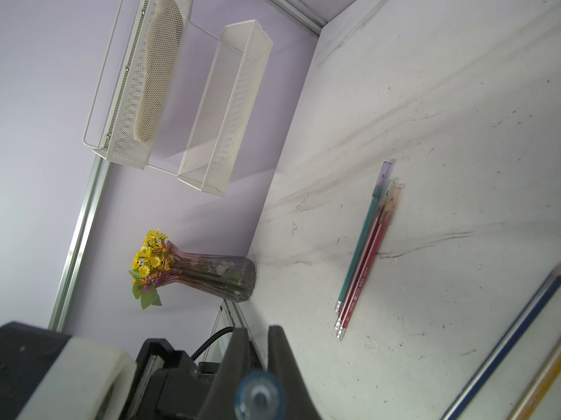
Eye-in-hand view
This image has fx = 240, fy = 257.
how far till the fingertips are even with the pencil at (530, 311)
Tell me briefly. Estimated 6.0 centimeters.
Sideways distance, fingertips to the pencil at (530, 311)? Tell me briefly. From here, 19.9 centimeters to the right.
